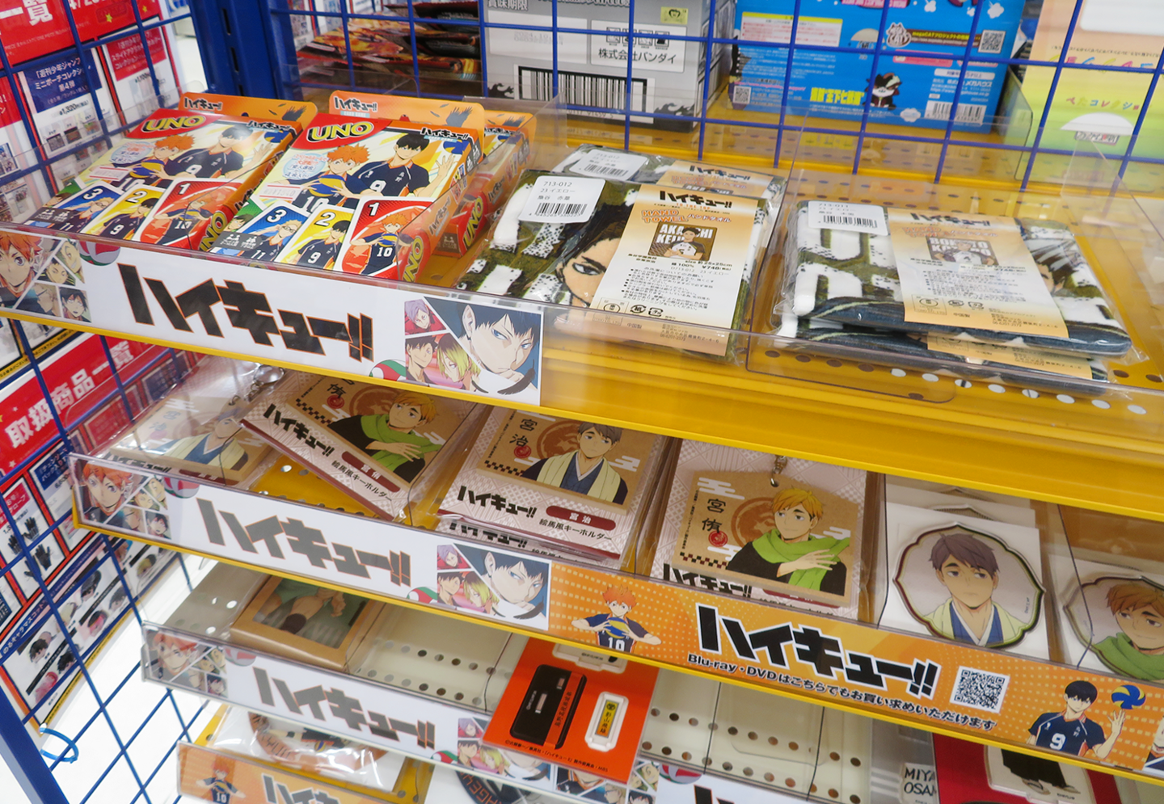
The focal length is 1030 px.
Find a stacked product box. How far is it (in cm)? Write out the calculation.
Location: (175, 174)
Edges: (31, 224), (305, 110)
Span in pixels = √((305 - 31)² + (224 - 110)²) = 297 px
Physical span ≈ 15.3 cm
Distance from the camera = focal length · physical span / span in pixels = 1030 · 15.3 / 297 = 53.1 cm
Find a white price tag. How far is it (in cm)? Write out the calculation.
Location: (609, 164)
Edges: (569, 166), (646, 162)
Span in pixels = √((646 - 569)² + (166 - 162)²) = 77 px
Physical span ≈ 4.3 cm
Distance from the camera = focal length · physical span / span in pixels = 1030 · 4.3 / 77 = 57.5 cm
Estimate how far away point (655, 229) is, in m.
0.51
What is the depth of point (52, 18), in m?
0.57
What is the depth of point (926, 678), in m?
0.50
